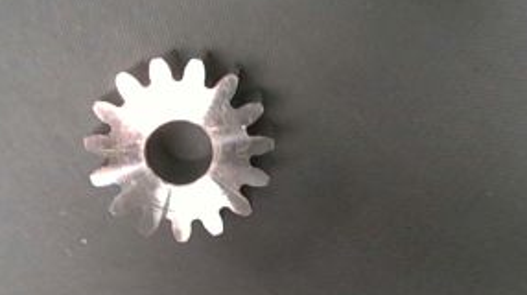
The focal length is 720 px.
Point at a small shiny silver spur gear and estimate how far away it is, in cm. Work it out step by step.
Position in the image: (177, 150)
Endpoints: (164, 219), (198, 60)
Span in the image = √((198 − 164)² + (219 − 60)²) = 163 px
Physical span ≈ 3.6 cm
Depth = focal length × physical span / span in the image = 720 × 3.6 / 163 = 15.9 cm
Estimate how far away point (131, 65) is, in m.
0.18
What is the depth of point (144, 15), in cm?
17.3
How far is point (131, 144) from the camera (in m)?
0.16
